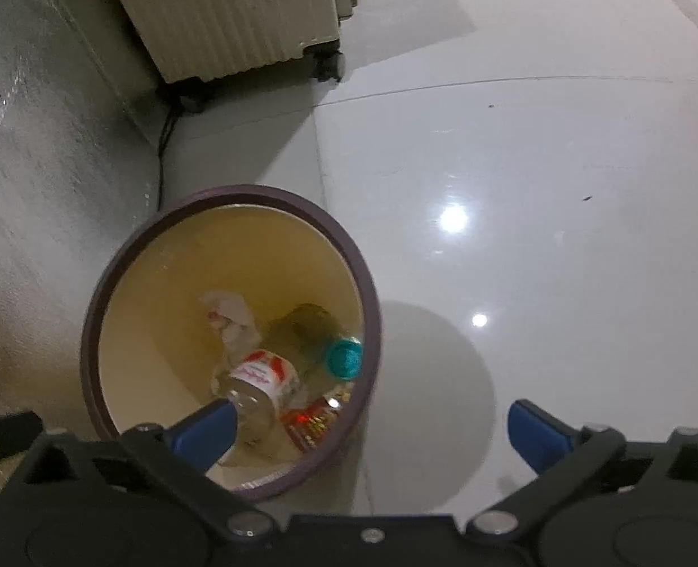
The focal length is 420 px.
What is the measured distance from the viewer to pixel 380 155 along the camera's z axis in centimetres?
64.8

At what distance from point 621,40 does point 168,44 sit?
98.1 cm

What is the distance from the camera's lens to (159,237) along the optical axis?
13.52 inches

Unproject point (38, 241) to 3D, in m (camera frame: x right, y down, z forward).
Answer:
(-0.326, -0.048, 0.349)

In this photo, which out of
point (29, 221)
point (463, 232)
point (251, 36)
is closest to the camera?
point (29, 221)

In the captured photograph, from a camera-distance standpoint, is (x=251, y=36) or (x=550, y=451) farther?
(x=251, y=36)

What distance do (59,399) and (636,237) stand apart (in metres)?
0.786

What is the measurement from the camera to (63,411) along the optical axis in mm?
340

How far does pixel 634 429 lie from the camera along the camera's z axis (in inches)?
17.20

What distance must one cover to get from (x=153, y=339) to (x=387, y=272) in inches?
12.59

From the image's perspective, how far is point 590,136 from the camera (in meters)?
0.618

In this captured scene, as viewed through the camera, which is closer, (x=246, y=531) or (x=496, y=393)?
(x=246, y=531)

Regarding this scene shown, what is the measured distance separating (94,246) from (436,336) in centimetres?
45.2

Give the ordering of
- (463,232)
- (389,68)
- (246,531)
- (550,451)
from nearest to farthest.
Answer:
1. (246,531)
2. (550,451)
3. (463,232)
4. (389,68)

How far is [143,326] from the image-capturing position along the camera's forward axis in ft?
1.198

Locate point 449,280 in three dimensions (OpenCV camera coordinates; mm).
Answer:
(135, -5, 554)

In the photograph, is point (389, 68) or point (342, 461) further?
point (389, 68)

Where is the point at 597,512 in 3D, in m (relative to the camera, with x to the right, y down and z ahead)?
(0.039, 0.036, 0.051)

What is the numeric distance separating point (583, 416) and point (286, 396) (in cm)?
37.0

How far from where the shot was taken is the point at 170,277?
37.6 cm

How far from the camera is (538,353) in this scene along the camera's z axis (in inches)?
19.65

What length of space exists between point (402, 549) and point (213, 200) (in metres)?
0.328

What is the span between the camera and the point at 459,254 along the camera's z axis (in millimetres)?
567
